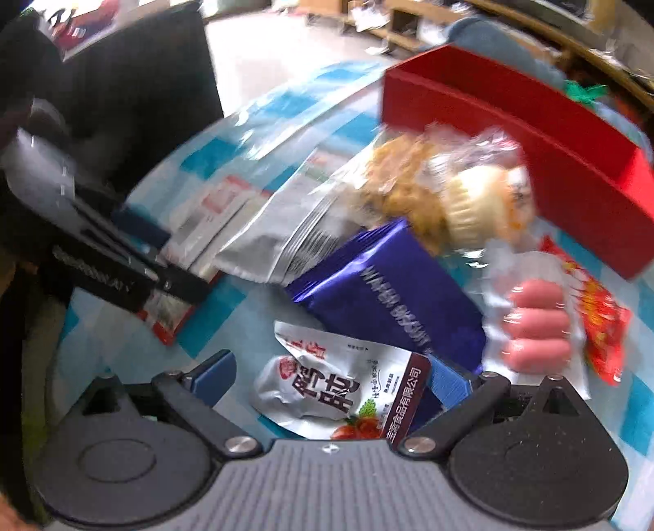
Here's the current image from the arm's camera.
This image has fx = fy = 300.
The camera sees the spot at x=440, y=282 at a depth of 15.3 centimeters.
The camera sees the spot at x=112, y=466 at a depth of 3.9 centimeters.
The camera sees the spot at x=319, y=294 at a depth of 15.4 centimeters.
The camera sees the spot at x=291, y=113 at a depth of 28.0 centimeters.
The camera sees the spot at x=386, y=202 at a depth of 17.7 centimeters.
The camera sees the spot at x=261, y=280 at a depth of 16.7 centimeters.
